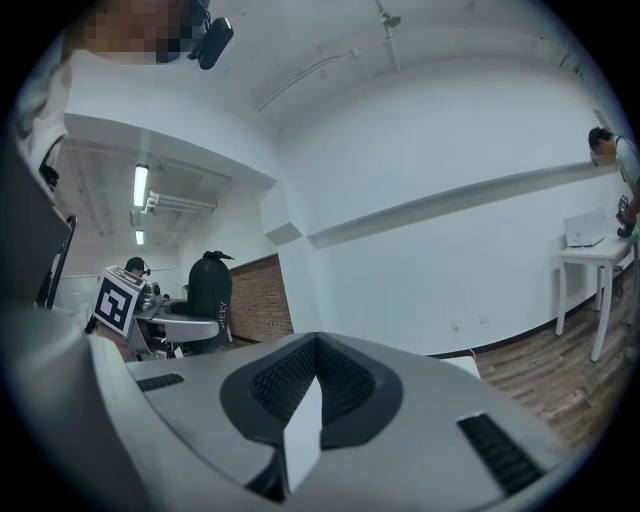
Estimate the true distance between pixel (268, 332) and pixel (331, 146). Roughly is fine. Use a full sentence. The vector from pixel (268, 332) to pixel (331, 146) has a length of 84 inches.
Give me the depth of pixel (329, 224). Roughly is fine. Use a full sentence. The depth of pixel (329, 224) is 47 inches.
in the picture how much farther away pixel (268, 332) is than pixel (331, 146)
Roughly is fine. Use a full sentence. Subtracting the depth of pixel (331, 146) from that of pixel (268, 332) gives 23 inches.
